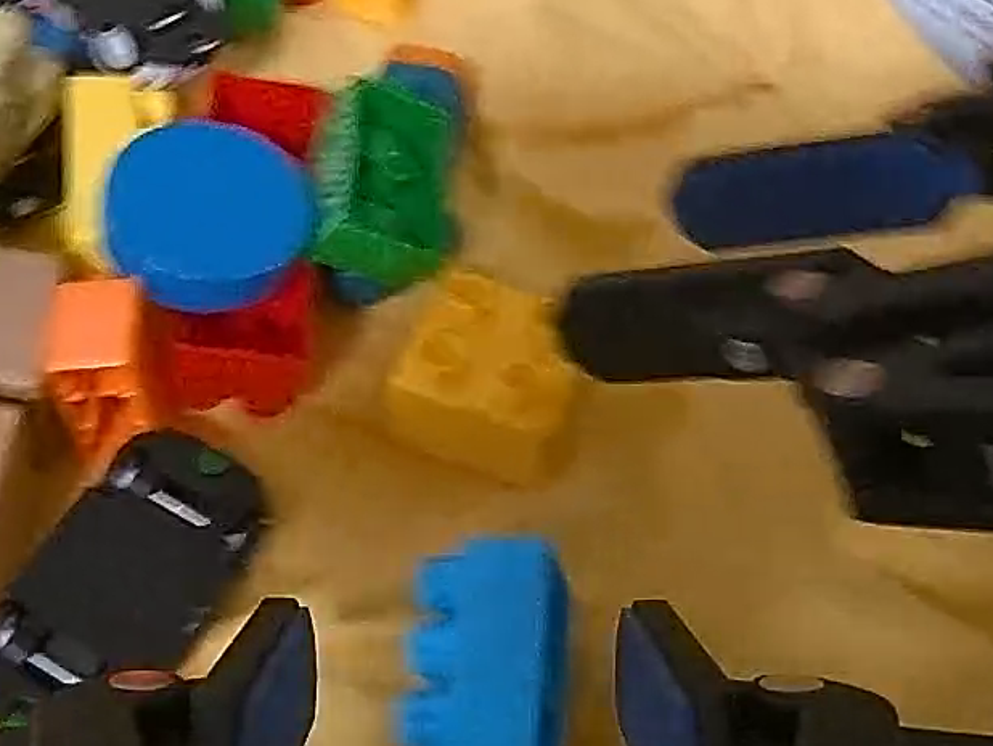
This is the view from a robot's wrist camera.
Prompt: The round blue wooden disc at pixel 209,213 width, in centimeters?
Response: Around 3.9 cm

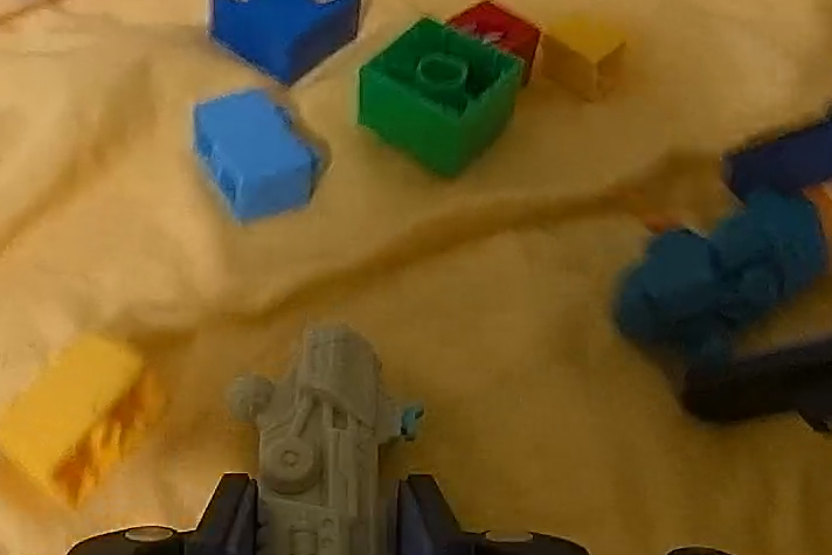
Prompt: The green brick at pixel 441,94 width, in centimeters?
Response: Around 3.7 cm

